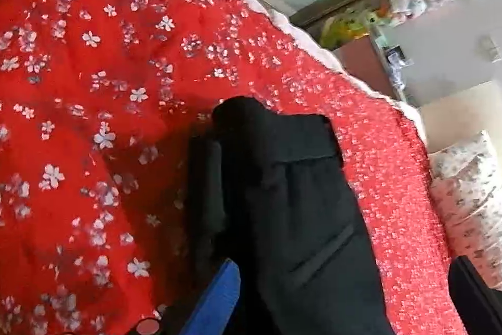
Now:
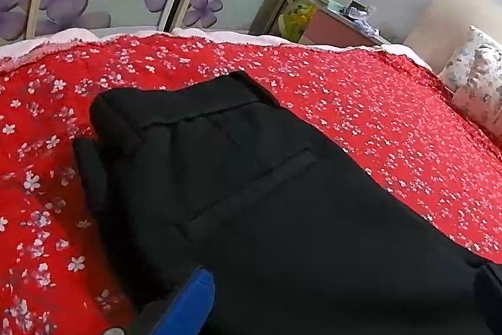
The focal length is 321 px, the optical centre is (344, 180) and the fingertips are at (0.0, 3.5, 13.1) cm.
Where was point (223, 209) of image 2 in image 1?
[308, 269]
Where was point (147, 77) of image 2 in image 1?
[245, 66]
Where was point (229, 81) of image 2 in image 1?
[319, 123]
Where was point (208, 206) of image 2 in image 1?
[302, 261]
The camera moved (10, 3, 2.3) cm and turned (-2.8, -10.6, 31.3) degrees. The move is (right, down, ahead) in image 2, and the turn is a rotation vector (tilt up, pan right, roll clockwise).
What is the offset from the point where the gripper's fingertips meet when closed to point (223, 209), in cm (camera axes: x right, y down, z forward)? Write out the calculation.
Same point in image 1: (308, 269)
Lens distortion: small
Without the rotation = (308, 269) rotated by (2.8, 10.6, -31.3) degrees = (412, 244)
Parallax in x = 412 − 223 = 189 px
Pixels from centre = 412 − 344 = 68 px
Depth = (focal length × move right − pixels from centre × move ahead) / parallax = (321 × 10 − 68 × 2.3) / 189 = (3210 − 156.4) / 189 = 3053.6 / 189 = 16.2 cm
Right of the camera ≈ -6.4 cm
Down from the camera ≈ 1.5 cm
Offset = (right, down, depth) − fingertips = (-6.4, 1.5, 16.2) − (0.0, 3.5, 13.1) = (-6.4, -2.0, 3.1) cm
Would the fingertips close on that exact spot? no
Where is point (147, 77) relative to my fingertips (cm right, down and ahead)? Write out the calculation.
Same point in image 1: (245, 66)
Lens distortion: too large to triangulate
Estimated depth ≈ 24.2 cm
Right of the camera ≈ -18.1 cm
Down from the camera ≈ -9.5 cm
Offset = (right, down, depth) − fingertips = (-18.1, -9.5, 24.2) − (0.0, 3.5, 13.1) = (-18.1, -13.0, 11.1) cm
Would the fingertips close on that exact spot? no
